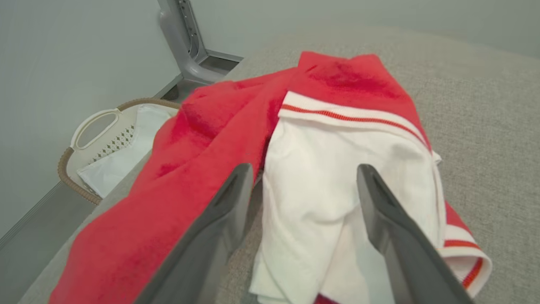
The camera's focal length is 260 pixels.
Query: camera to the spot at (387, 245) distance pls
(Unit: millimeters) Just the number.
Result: 74
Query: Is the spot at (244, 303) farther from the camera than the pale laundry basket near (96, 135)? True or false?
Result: False
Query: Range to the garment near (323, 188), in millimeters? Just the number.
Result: 125
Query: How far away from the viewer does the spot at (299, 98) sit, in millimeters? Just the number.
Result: 155
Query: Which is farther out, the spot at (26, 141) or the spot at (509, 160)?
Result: spot at (26, 141)
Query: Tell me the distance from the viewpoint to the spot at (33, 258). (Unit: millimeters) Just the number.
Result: 521
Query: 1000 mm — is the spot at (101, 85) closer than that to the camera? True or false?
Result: True
